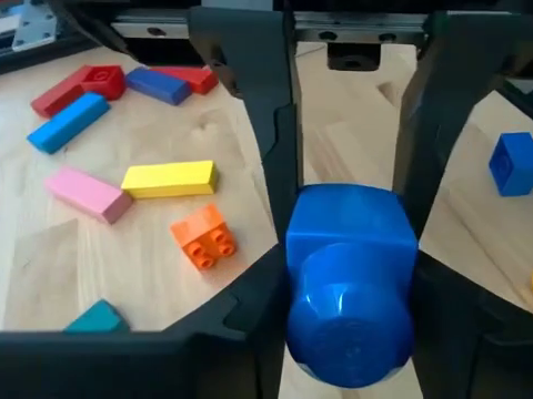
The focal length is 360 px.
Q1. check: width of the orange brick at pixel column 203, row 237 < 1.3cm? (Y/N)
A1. N.

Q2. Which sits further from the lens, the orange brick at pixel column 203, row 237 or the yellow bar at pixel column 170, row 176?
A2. yellow bar

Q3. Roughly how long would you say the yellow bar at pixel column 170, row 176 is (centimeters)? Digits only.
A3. 7.5

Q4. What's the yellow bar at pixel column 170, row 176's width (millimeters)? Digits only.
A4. 28

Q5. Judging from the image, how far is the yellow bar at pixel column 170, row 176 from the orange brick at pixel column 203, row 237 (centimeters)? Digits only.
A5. 8.1

